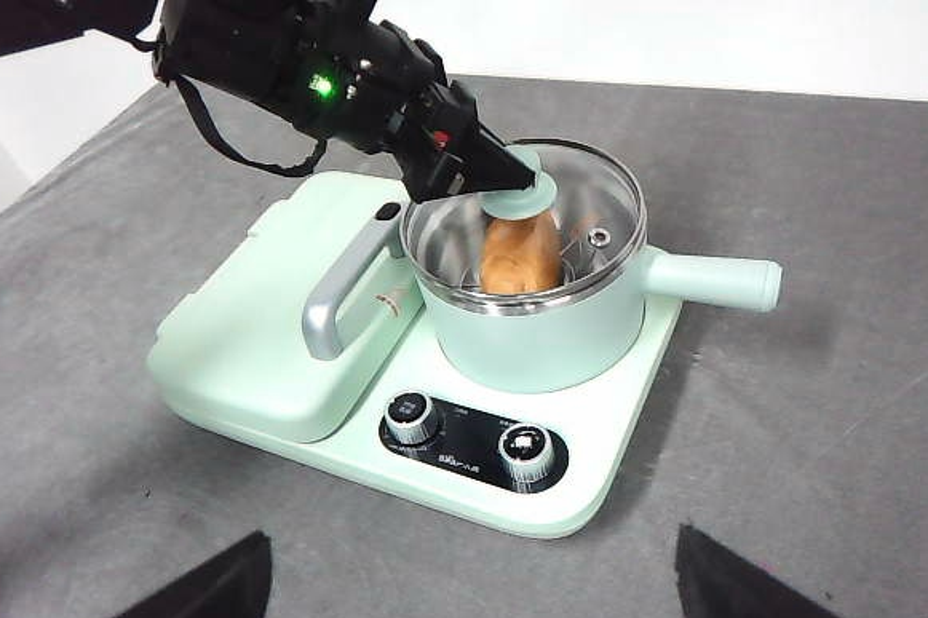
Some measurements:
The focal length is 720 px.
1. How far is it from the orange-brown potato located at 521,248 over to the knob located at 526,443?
4.9 in
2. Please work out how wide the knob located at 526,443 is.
1.3 in
